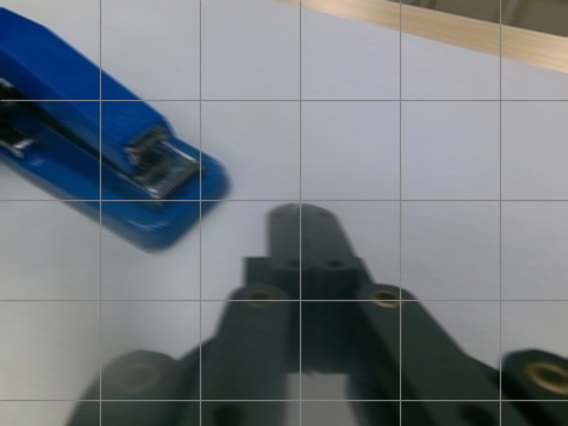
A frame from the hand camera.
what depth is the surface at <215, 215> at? 16cm
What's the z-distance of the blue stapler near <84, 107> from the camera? 14cm
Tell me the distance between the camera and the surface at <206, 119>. 21cm
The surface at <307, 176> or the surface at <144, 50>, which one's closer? The surface at <307, 176>
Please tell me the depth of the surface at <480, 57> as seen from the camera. 24cm
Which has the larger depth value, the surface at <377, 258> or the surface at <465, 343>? The surface at <377, 258>
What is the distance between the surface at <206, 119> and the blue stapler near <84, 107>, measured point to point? 7cm
